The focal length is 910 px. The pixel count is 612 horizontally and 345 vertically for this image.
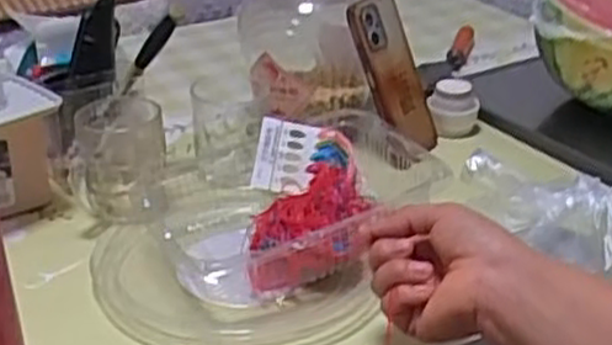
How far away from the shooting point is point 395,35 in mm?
917

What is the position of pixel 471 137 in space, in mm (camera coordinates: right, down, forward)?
(176, -37, 976)

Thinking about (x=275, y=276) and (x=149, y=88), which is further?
(x=149, y=88)

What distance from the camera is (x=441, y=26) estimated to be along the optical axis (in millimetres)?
1324

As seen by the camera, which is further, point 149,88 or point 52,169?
point 149,88

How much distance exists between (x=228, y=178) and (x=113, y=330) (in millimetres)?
237

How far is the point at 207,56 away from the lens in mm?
1203

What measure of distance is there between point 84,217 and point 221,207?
0.410ft

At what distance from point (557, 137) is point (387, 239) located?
48.3cm

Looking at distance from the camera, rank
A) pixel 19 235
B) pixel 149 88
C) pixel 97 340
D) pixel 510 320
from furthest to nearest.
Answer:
pixel 149 88
pixel 19 235
pixel 97 340
pixel 510 320

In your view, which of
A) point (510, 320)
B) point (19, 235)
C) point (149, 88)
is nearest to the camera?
point (510, 320)

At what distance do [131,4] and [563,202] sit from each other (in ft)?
3.94

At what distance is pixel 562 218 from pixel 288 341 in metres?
0.24

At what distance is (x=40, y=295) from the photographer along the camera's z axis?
0.69 m

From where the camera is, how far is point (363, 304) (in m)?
0.67

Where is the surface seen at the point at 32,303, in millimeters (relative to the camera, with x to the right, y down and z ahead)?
(-206, 99, 672)

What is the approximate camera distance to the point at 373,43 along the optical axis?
2.928ft

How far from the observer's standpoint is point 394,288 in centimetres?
57.8

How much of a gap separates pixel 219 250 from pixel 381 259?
0.22 metres

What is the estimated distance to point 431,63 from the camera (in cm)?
118.3

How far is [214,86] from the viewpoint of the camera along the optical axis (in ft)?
3.42

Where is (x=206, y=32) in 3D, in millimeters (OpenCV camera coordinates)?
(-141, -198, 1282)

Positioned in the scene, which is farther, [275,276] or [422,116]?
[422,116]
